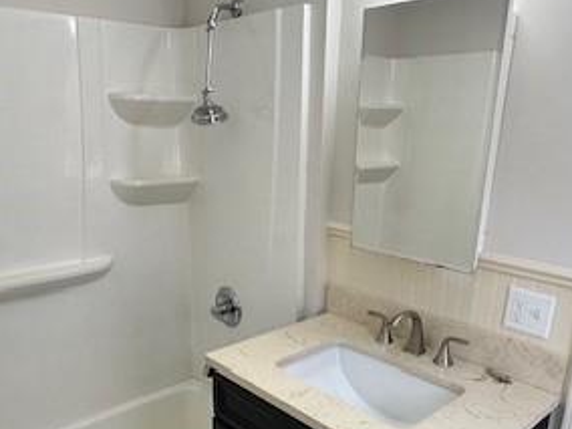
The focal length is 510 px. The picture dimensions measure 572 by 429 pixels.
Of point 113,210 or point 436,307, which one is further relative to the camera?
point 113,210

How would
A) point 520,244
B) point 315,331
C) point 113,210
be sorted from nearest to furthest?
point 520,244, point 315,331, point 113,210

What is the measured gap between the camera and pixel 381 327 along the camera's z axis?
1574mm

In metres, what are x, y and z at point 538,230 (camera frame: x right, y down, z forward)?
(0.62, 0.05, 1.29)

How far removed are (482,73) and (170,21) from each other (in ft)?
4.49

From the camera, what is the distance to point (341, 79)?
170 cm

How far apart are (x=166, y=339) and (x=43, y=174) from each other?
35.6 inches

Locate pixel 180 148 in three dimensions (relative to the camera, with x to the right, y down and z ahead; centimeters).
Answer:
(-44, -25, 219)

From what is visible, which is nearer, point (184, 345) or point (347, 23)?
point (347, 23)

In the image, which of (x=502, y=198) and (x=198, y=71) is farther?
(x=198, y=71)

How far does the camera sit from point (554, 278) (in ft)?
4.12

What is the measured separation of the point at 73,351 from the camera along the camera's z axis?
77.8 inches

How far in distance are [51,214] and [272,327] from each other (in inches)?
36.0

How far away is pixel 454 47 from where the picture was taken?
140 cm

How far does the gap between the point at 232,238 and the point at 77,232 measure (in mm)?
594

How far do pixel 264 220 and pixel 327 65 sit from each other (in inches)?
22.1

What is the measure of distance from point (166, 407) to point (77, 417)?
39 centimetres

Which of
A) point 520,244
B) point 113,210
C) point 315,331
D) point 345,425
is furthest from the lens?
point 113,210

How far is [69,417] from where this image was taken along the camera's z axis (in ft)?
6.50

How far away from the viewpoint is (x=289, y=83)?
173 centimetres

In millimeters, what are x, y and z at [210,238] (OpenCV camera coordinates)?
(-323, 122, 2167)

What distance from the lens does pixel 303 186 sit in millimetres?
1753

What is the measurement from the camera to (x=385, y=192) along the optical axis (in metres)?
1.57
